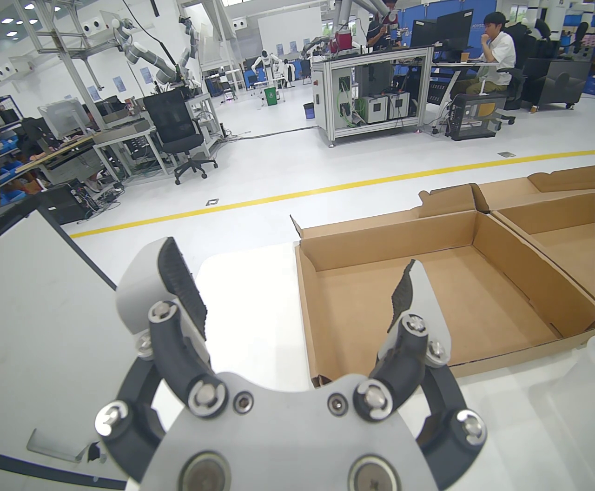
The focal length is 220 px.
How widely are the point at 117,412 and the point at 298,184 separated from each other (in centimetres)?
234.0

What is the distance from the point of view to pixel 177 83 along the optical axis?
10.251ft

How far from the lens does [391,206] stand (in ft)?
5.773

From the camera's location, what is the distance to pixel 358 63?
2416 millimetres

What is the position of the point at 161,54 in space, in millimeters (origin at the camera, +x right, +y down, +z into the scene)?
(-1930, -2905, 3099)

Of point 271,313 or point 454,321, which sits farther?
point 271,313

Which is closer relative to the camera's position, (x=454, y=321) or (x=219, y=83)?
(x=454, y=321)

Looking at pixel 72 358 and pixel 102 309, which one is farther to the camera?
pixel 102 309

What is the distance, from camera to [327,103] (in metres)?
2.655

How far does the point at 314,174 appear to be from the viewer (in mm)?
2404

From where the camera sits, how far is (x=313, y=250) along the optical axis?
1.292ft

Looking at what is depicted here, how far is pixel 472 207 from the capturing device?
1.224 ft

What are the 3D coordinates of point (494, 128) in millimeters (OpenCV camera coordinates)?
(2418, -1423, 2433)

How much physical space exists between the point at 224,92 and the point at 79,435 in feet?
23.951

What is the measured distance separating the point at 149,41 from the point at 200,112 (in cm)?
123.0

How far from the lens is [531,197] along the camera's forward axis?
0.366 metres

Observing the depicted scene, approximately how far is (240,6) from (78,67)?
372.9 cm
